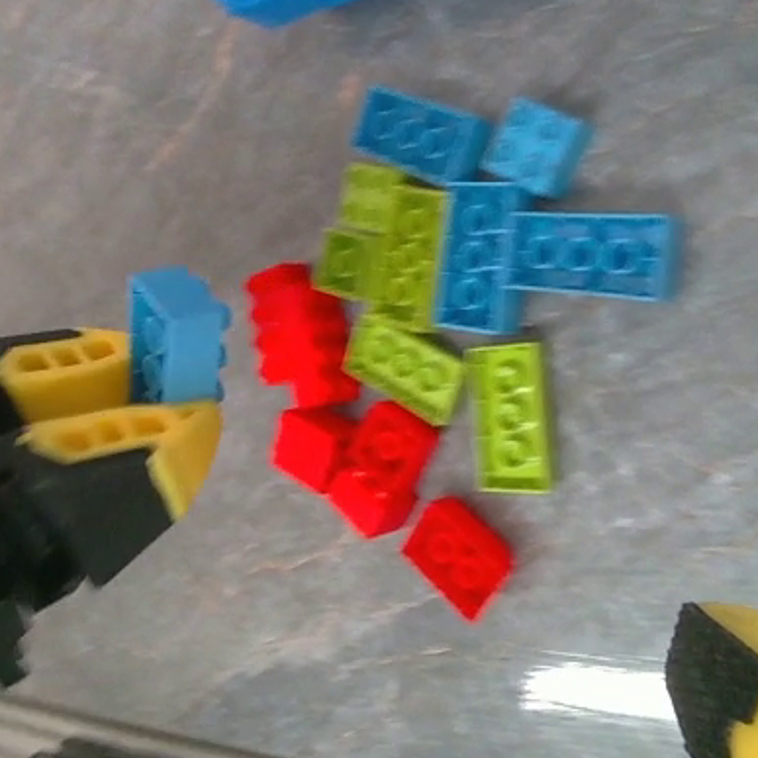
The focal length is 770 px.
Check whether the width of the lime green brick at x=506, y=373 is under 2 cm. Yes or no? no
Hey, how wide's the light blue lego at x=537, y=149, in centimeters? 3.6 cm wide.
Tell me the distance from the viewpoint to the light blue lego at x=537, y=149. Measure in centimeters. Close to 31.3 cm.
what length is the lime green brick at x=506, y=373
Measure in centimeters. That's around 6.4 cm.
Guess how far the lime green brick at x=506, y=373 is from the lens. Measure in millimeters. It's roughly 334 mm from the lens.
